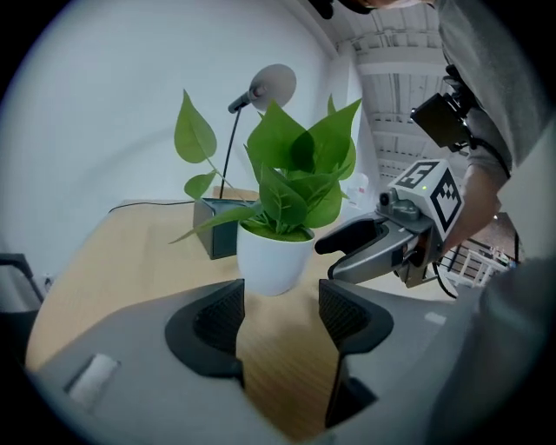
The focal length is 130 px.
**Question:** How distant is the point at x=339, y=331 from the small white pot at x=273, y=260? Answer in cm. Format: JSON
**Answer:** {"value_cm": 8.9}

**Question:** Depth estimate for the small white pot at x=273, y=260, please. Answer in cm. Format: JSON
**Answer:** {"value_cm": 13.5}

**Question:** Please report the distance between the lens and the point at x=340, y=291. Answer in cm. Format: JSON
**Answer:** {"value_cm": 6.4}

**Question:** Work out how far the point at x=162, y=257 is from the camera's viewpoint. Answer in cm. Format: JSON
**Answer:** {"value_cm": 16.6}

